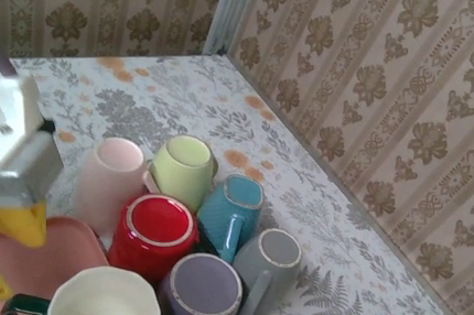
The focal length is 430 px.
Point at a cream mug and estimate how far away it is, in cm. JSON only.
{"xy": [183, 166], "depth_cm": 49.9}
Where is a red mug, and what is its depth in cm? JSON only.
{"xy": [157, 230], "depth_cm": 44.7}
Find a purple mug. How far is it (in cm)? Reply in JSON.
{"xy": [201, 291], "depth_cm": 42.0}
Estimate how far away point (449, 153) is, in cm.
65.1
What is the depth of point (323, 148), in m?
0.828
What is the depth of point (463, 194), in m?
0.647
